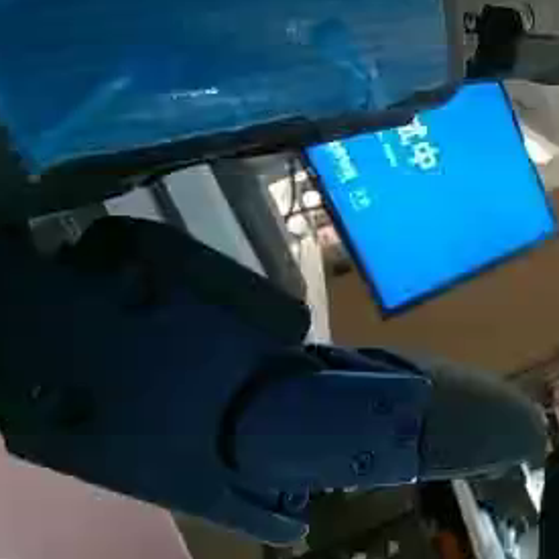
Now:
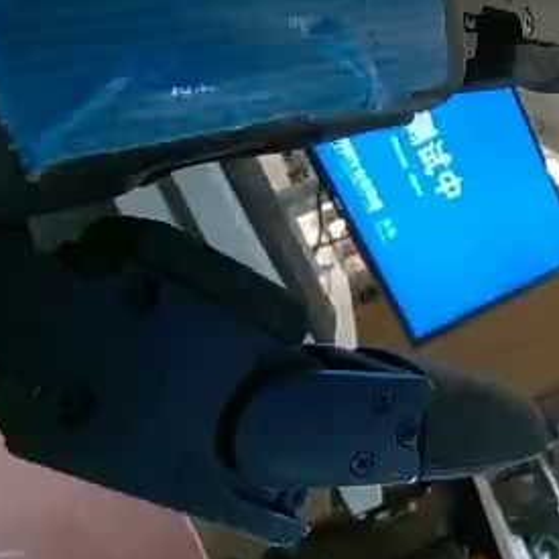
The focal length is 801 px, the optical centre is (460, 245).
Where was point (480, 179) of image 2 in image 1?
[458, 155]
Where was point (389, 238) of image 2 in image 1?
[362, 208]
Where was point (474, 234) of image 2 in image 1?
[449, 208]
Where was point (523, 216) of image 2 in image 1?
[499, 191]
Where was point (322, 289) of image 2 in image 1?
[293, 260]
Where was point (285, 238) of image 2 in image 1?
[256, 206]
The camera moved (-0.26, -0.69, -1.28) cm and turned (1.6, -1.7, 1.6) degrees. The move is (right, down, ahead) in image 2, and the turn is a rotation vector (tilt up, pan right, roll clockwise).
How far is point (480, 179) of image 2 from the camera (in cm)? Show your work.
In image 1: (458, 155)
Lens distortion: small
Corrected for the turn = (458, 155) rotated by (-1.6, 1.7, -1.6) degrees = (480, 177)
Disparity in y = 177 - 179 = -2 px, too small to triangulate
Estimated depth ~ 132.2 cm
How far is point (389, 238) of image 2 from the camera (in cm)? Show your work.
In image 1: (362, 208)
Lens distortion: small
Corrected for the turn = (362, 208) rotated by (-1.6, 1.7, -1.6) degrees = (385, 233)
Disparity in y = 233 - 238 = -5 px, too small to triangulate
Estimated depth ~ 131.2 cm
